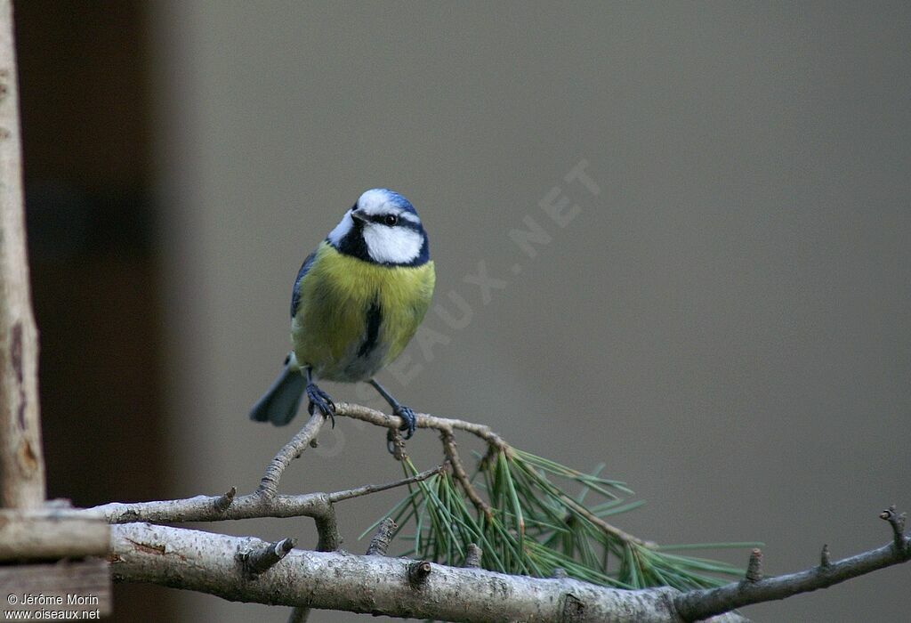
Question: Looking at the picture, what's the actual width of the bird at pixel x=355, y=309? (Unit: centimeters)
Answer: 5.4

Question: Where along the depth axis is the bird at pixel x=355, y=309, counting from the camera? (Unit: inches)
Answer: 24.0

